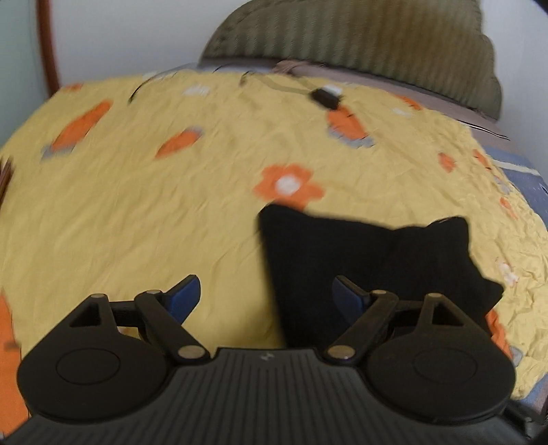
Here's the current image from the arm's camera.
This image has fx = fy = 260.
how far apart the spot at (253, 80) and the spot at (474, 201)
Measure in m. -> Straight line: 0.634 metres.
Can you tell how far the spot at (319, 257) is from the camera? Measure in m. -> Roughly 0.275 metres.
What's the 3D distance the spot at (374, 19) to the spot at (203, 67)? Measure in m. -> Somewhere around 0.816 metres.
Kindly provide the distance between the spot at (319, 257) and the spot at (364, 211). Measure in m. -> Just about 0.116 metres.
